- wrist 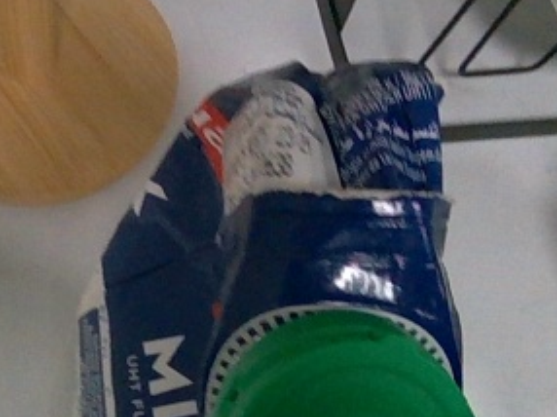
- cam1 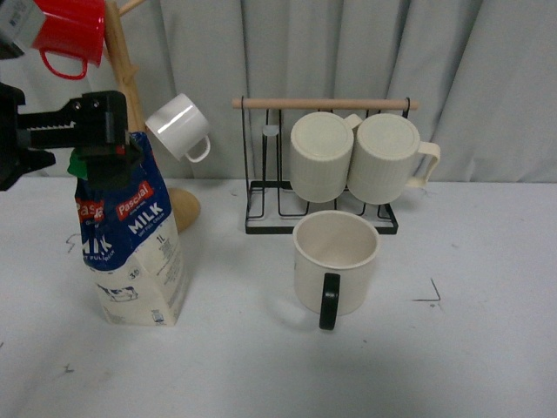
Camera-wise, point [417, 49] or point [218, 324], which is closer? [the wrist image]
point [218, 324]
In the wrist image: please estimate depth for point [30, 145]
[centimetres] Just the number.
29.8
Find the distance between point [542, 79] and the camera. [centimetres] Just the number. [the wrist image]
37.8
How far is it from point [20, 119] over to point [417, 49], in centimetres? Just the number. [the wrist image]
18.7
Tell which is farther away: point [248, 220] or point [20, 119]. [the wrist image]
point [20, 119]
